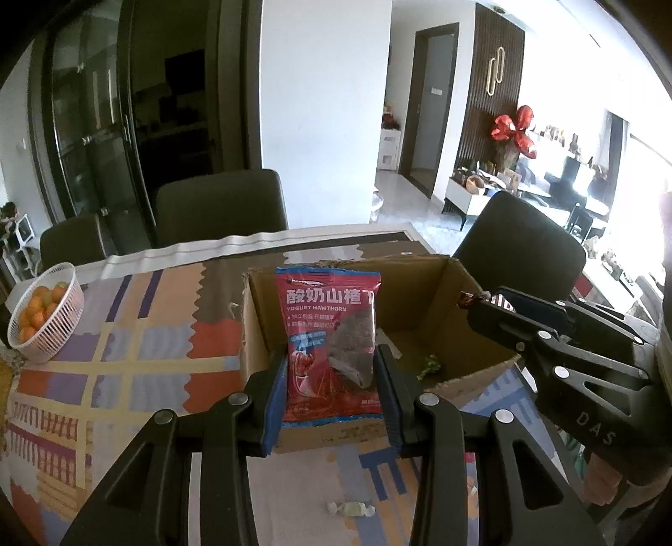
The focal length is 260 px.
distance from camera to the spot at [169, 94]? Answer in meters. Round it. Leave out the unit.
0.96
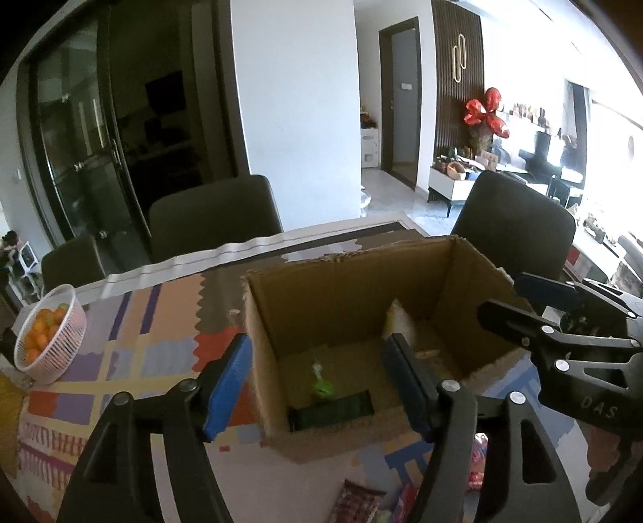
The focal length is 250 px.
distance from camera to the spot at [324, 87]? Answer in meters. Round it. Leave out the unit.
0.96
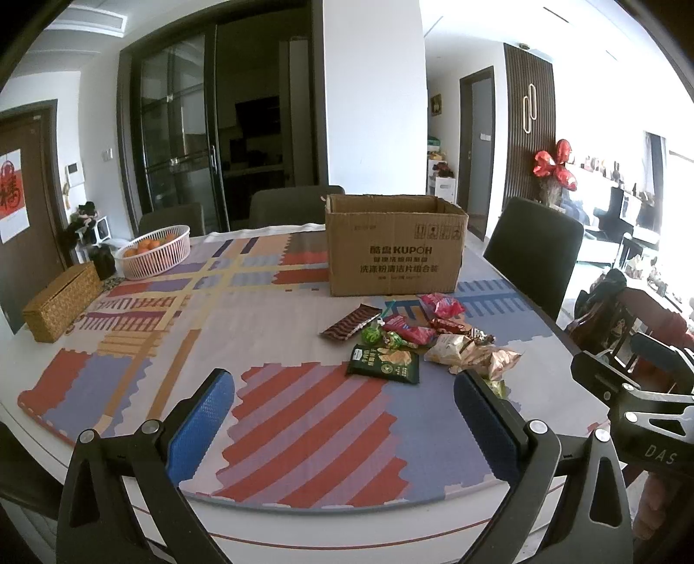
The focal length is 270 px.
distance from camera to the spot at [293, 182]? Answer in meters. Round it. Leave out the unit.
1.69
